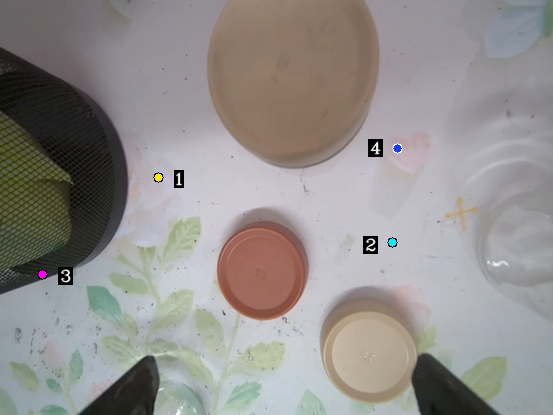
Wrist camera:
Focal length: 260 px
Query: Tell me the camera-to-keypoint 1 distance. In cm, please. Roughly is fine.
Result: 26 cm
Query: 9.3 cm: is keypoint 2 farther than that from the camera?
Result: yes
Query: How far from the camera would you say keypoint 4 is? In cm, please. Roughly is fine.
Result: 22 cm
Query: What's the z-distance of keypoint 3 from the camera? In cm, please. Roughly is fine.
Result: 24 cm
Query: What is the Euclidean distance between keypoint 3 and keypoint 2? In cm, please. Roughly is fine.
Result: 32 cm
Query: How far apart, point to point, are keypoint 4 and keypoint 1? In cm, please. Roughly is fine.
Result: 23 cm
